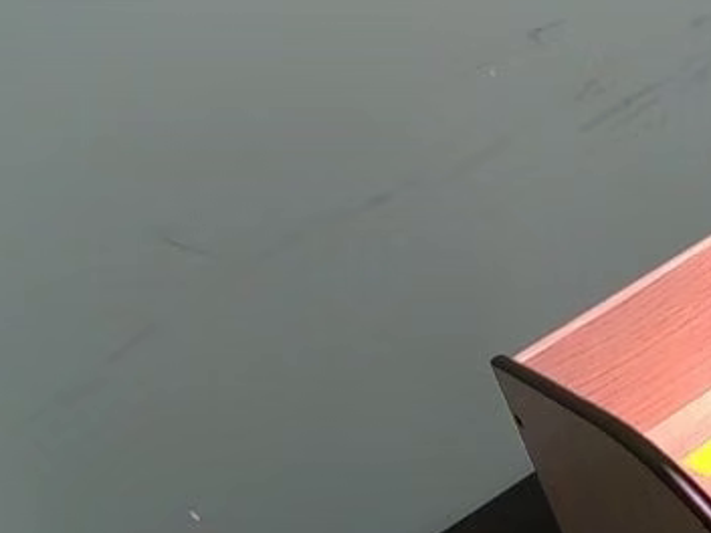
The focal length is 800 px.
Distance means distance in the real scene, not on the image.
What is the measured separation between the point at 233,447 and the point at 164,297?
0.271 ft

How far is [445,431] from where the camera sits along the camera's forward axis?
0.430m

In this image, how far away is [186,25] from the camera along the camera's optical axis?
0.358m

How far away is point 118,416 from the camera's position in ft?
1.269

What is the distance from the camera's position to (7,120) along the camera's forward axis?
349 mm

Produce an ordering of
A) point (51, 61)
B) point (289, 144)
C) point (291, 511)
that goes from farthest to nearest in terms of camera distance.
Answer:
point (291, 511) > point (289, 144) > point (51, 61)

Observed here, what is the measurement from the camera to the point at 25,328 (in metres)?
0.369

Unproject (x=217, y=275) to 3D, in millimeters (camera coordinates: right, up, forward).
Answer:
(-65, -4, 384)

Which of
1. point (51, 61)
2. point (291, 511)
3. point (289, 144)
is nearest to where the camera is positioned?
point (51, 61)

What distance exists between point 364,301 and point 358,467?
8.7 cm

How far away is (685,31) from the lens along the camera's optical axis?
16.44 inches

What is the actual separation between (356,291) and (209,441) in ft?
0.331

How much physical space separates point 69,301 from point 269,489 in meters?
0.135

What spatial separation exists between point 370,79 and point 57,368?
197 millimetres

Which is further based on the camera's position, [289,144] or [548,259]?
[548,259]

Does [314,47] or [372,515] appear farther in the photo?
[372,515]

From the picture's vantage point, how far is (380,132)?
15.31 inches

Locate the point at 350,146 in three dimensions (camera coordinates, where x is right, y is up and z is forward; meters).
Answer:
(-0.002, 0.059, 0.387)

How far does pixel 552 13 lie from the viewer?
397 millimetres

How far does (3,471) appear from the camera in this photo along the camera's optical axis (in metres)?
0.379

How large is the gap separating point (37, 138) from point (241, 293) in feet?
0.375

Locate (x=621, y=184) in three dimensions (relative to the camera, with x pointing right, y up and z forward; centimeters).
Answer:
(14.6, 4.5, 42.6)

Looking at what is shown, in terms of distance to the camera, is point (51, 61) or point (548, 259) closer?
point (51, 61)
